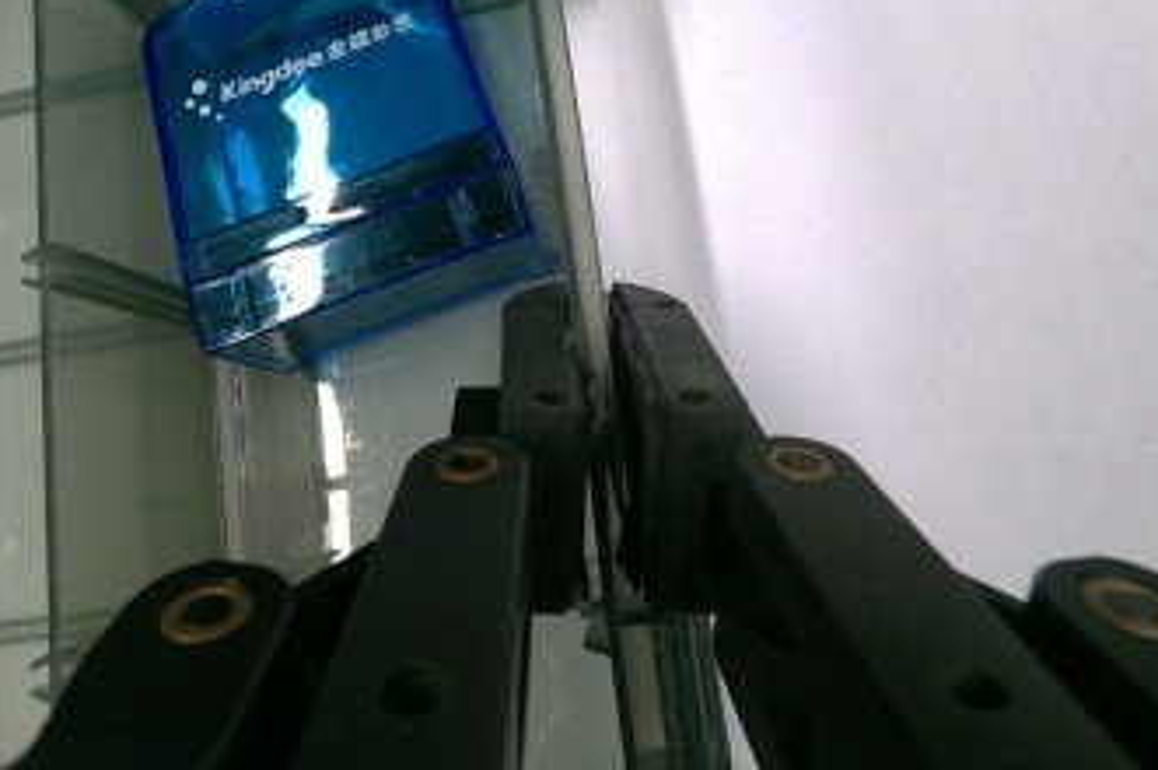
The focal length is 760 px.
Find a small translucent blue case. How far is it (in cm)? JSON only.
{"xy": [351, 208], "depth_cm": 10.5}
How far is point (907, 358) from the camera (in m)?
0.114
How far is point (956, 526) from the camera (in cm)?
11.1
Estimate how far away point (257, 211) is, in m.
0.107
